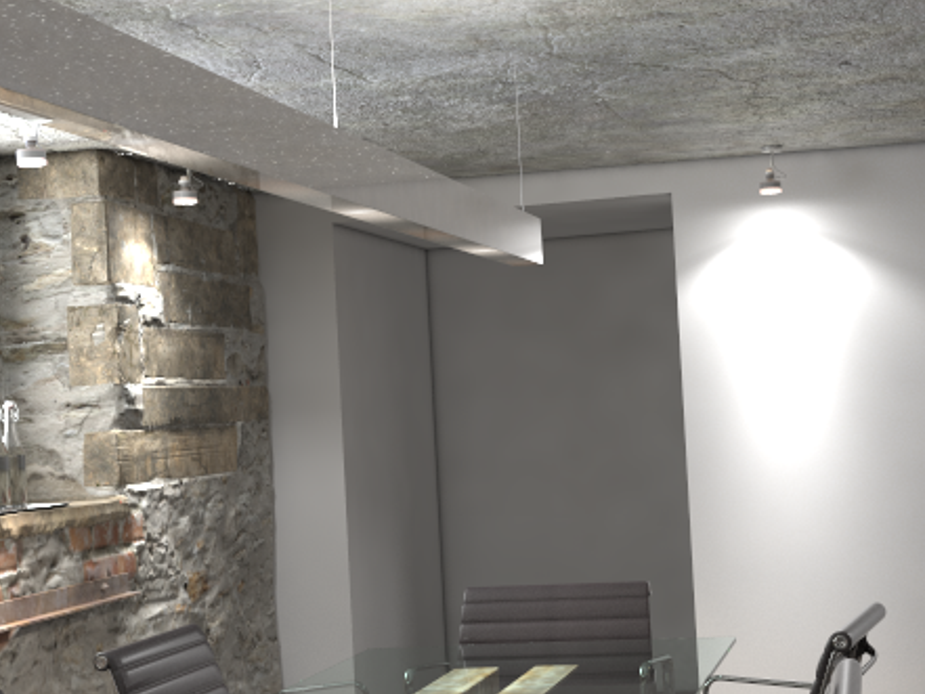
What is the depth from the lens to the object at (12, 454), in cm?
516.5
